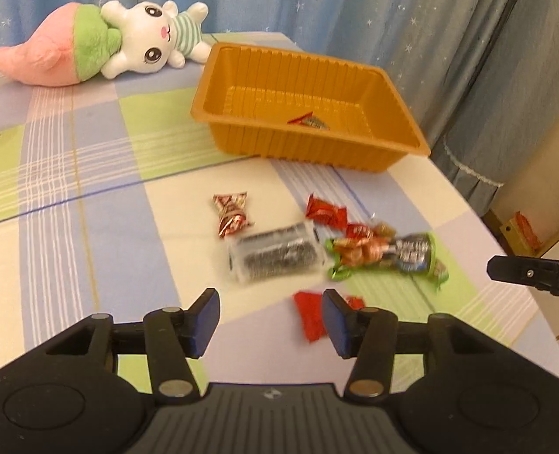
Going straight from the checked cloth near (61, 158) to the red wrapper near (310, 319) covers 0.331 m.
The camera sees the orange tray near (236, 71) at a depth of 0.451 m.
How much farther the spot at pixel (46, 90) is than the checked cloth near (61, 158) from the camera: 0.074 m.
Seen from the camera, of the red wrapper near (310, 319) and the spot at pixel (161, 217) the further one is the spot at pixel (161, 217).
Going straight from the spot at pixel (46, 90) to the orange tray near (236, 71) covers 0.317 m.
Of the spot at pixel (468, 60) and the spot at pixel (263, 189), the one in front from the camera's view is the spot at pixel (263, 189).
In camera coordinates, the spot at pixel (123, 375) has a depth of 0.211 m.
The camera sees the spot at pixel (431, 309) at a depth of 0.300 m.
